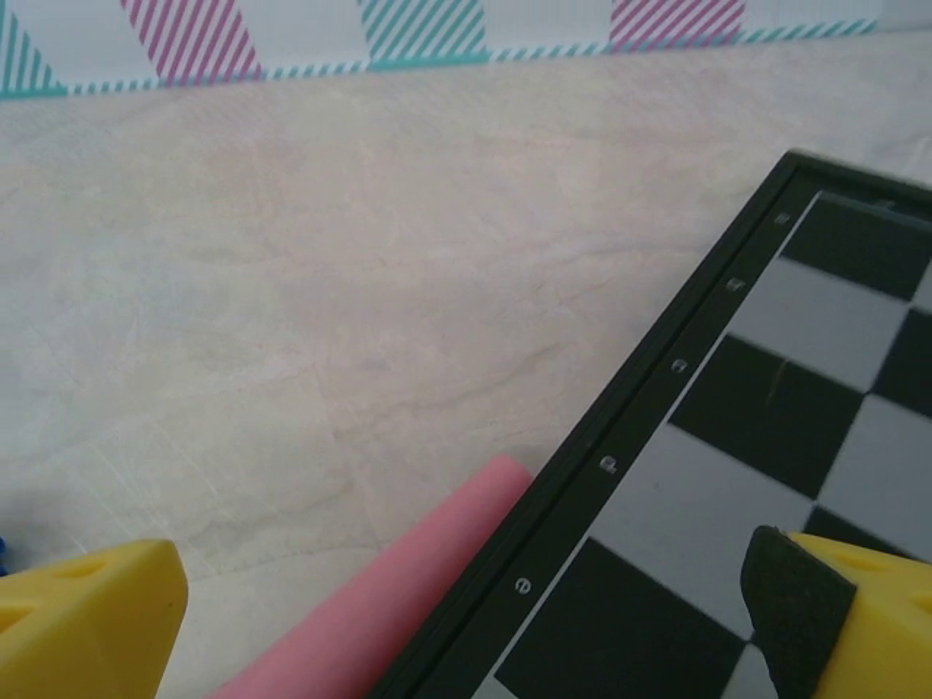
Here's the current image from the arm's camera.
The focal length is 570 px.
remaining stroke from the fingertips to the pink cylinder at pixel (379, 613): 1.3 inches
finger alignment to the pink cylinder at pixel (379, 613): left: 0.9 inches, then down: 2.1 inches
